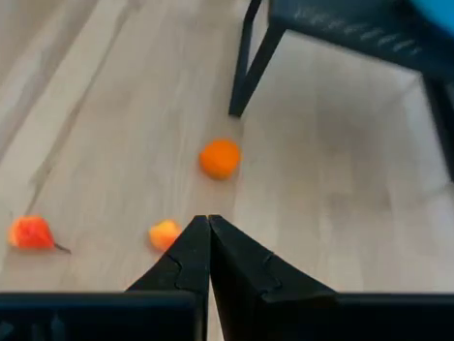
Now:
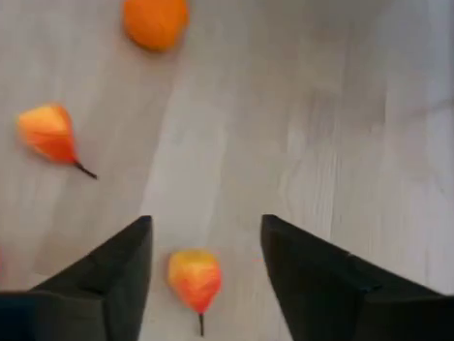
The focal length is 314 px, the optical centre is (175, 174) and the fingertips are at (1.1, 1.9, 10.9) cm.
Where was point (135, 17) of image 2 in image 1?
[208, 162]
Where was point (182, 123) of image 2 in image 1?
[245, 223]
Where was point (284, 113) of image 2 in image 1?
[313, 210]
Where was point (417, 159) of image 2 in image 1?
[426, 237]
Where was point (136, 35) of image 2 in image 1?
[210, 172]
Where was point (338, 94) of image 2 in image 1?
[350, 193]
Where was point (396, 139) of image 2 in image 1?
[403, 221]
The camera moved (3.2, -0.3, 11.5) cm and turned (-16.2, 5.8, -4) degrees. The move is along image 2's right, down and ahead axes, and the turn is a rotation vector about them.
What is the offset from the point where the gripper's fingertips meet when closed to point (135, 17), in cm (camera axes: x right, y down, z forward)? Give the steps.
In image 1: (208, 162)
Lens distortion: small
With the camera's turn undone = (208, 162) rotated by (16.2, -5.8, 4) degrees = (181, 71)
Parallax in y = 71 − 17 = 54 px
Pixels from centre = 71 − 174 = -103 px
Depth = (focal length × move down − pixels from centre × move ahead) / parallax = (314 × (-0.3) − (-103) × 11.5) / 54 = (-94.2 − (-1184.5)) / 54 = 1090.3 / 54 = 20.2 cm
Right of the camera = (x − centre x) × depth / focal length = (135 − 175) × 20.2 / 314 = -2.6 cm
Down from the camera = (y − centre y) × depth / focal length = (17 − 174) × 20.2 / 314 = -10.1 cm
Offset = (right, down, depth) − fingertips = (-2.6, -10.1, 20.2) − (1.1, 1.9, 10.9) = (-3.7, -12.0, 9.3) cm
Is that point where the fingertips would close? no
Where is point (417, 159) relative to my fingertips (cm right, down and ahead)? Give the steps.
In image 1: (426, 237)
Lens distortion: small
With the camera's turn undone = (426, 237) rotated by (16.2, -5.8, 4) degrees = (371, 161)
Parallax in x = 371 − 417 = -46 px
Pixels from centre = 371 − 175 = 196 px
Depth = (focal length × move right − pixels from centre × move ahead) / parallax = (314 × 3.2 − 196 × 11.5) / (-46) = (1004.8 − 2254) / (-46) = -1249.2 / (-46) = 27.2 cm
Right of the camera ≈ 21.3 cm
Down from the camera ≈ -1.3 cm
Offset = (right, down, depth) − fingertips = (21.3, -1.3, 27.2) − (1.1, 1.9, 10.9) = (20.2, -3.2, 16.3) cm
Is that point where the fingertips would close? no
